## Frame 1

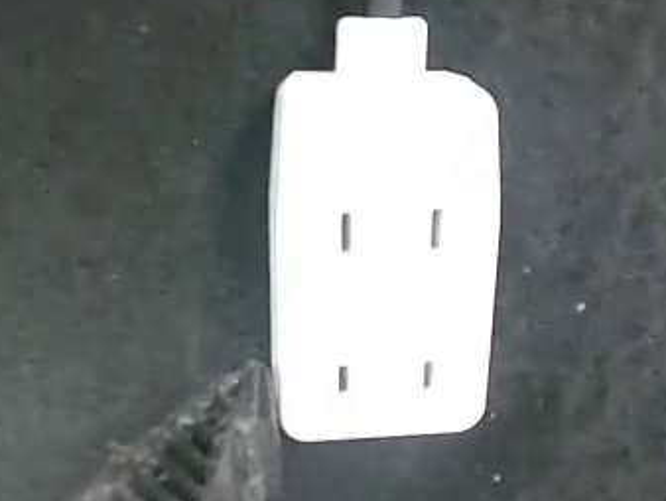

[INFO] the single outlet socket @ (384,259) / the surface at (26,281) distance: 5.0 centimeters
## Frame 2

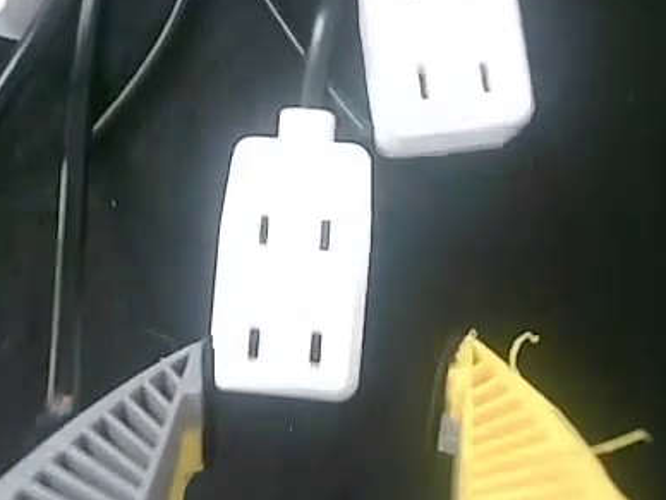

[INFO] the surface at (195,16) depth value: 17.0 centimeters
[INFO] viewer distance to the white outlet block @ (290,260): 14.9 centimeters
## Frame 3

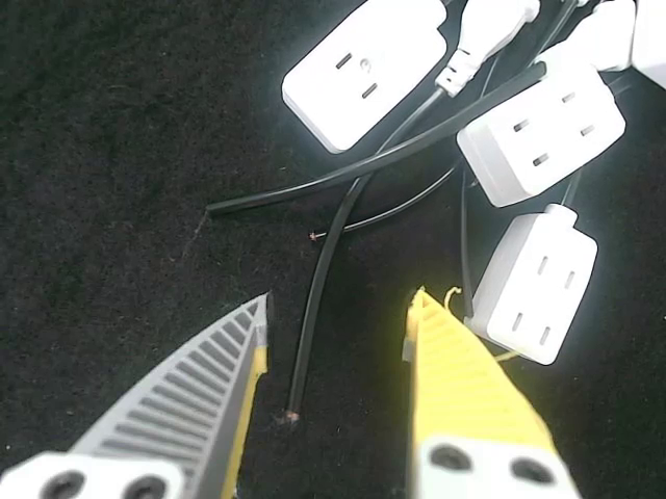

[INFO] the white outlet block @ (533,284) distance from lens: 15.8 centimeters
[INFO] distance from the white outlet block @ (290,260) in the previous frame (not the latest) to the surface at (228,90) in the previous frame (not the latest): 4.4 centimeters
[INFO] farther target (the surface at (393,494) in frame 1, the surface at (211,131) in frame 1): the surface at (393,494) in frame 1
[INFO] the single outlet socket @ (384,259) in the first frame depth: 12.2 centimeters
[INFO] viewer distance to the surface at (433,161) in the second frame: 17.0 centimeters
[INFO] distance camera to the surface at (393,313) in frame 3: 17.4 centimeters
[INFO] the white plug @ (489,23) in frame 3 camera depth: 15.7 centimeters
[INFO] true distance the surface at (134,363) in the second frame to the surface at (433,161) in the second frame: 7.8 centimeters
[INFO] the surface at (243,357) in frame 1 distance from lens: 13.5 centimeters
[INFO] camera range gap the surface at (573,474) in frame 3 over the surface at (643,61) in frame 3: 3.0 centimeters
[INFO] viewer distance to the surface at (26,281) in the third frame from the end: 12.7 centimeters
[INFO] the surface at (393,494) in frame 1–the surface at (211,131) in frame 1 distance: 6.7 centimeters
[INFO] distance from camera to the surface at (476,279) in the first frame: 12.4 centimeters
